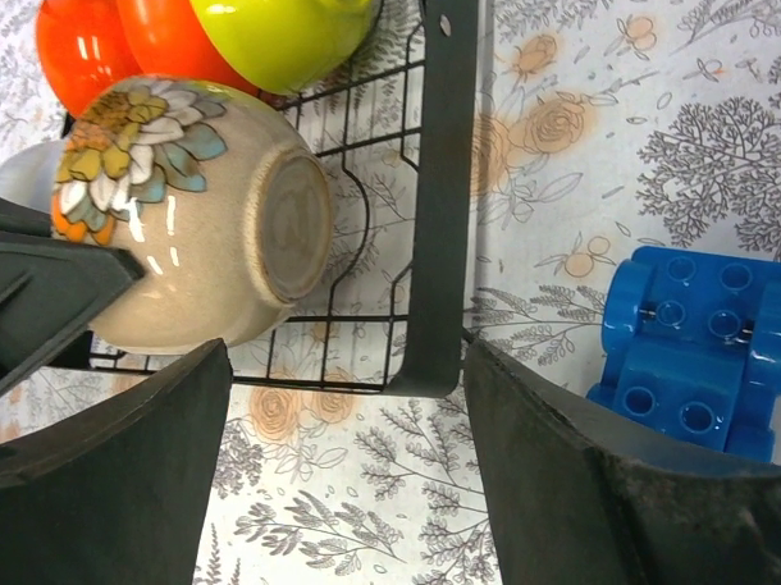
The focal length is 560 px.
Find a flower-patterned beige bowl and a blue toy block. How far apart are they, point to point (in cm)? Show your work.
Flower-patterned beige bowl: at (190, 184), depth ≈ 17.4 cm
Blue toy block: at (707, 310), depth ≈ 18.5 cm
Difference in the image plane ≈ 17.5 cm
Depth difference = 18.5 - 17.4 = 1.1 cm
Distance = √(difference in the image plane² + depth difference²) = √(17.5² + 1.1²) = 17.5 cm
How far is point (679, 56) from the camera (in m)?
0.23
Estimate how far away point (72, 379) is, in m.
0.45
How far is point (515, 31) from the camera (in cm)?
27.3
